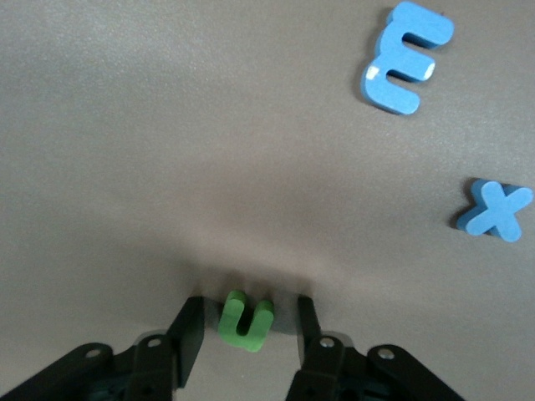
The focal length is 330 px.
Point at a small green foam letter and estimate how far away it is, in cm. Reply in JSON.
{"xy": [235, 332], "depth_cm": 14.9}
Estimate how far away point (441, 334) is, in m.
0.157
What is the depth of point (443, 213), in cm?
14.2
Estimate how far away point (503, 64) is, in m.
0.128
